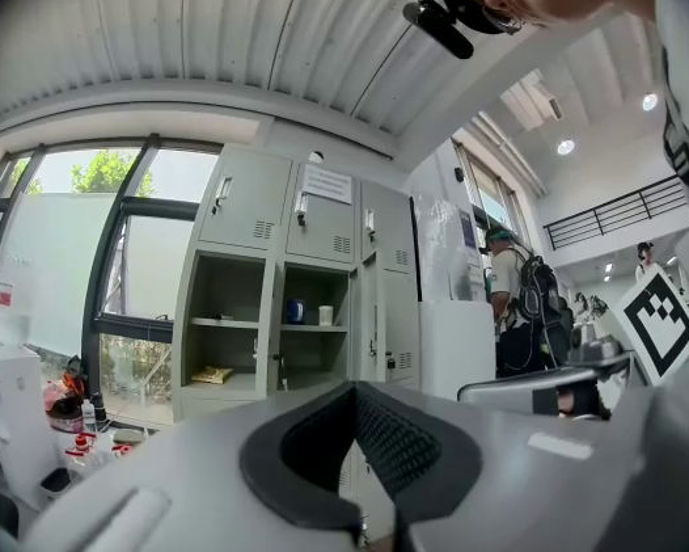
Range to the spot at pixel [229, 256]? around 60.0 centimeters
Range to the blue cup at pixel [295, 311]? around 68.6 centimeters
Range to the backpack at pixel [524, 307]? around 100.3 centimeters
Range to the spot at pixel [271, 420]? around 6.3 centimeters
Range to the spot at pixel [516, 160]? around 397.3 centimeters
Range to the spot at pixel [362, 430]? around 8.8 centimeters
